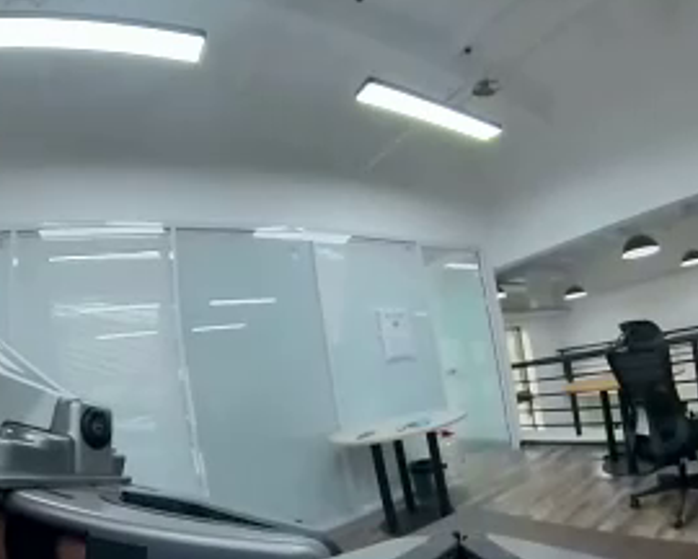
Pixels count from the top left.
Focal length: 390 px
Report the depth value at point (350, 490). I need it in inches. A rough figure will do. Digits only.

113

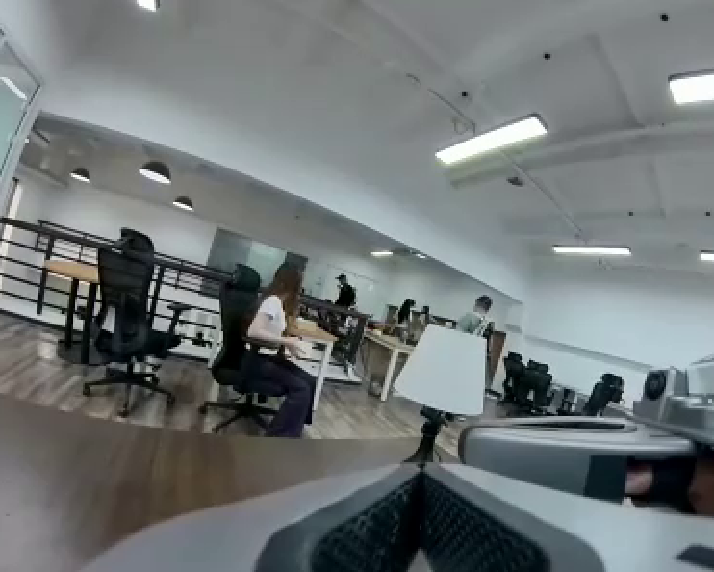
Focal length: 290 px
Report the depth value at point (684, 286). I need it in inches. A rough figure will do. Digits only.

114

